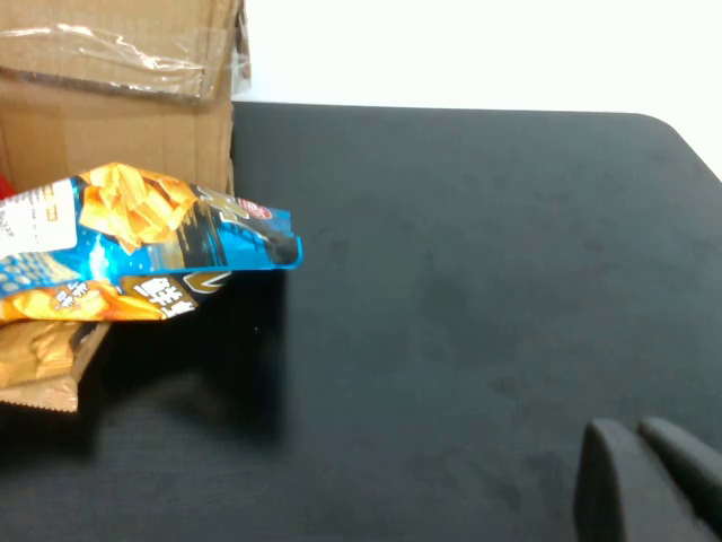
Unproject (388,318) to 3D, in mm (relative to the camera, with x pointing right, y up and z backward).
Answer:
(19, -21, -433)

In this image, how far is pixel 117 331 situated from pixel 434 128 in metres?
0.34

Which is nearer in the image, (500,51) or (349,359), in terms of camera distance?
(349,359)

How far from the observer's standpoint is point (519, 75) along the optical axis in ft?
2.11

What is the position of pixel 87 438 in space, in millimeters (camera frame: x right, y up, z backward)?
(-136, -77, -345)

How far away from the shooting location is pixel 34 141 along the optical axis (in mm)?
414

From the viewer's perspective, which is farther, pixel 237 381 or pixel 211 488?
pixel 237 381

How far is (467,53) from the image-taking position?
623 millimetres

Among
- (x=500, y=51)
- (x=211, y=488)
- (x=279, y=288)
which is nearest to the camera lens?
(x=211, y=488)

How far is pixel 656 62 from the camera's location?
65.5cm

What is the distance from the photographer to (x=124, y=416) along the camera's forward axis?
0.36 m

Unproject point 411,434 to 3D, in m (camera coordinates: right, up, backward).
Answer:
(0.028, -0.081, -0.372)

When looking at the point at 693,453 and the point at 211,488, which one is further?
the point at 211,488

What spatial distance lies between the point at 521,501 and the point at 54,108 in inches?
13.34

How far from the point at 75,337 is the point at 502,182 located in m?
0.36

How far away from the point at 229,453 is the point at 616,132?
0.49 meters

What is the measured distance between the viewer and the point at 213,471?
1.118 ft

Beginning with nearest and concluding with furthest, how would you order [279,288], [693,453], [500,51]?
[693,453] → [279,288] → [500,51]

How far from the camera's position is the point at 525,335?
1.435 feet

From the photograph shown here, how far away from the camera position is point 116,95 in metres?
0.40

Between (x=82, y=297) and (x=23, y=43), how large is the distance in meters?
0.14

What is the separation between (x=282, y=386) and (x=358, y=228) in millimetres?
154

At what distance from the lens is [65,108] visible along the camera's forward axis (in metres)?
0.40
